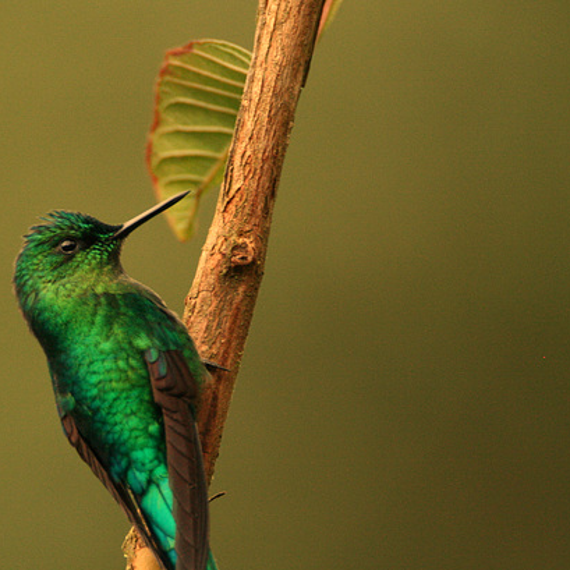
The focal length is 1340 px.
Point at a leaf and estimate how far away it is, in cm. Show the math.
Pixel: (194, 123)
Edge pixels: (176, 236), (212, 41)
Span in the image = sqrt((212 - 176)^2 + (236 - 41)^2) = 198 px
Actual span ≈ 3.9 cm
Depth = focal length * actual span / span in the image = 1340 * 3.9 / 198 = 26.4 cm
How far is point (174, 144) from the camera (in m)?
0.265
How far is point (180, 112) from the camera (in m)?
0.264
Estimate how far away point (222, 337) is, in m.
0.227
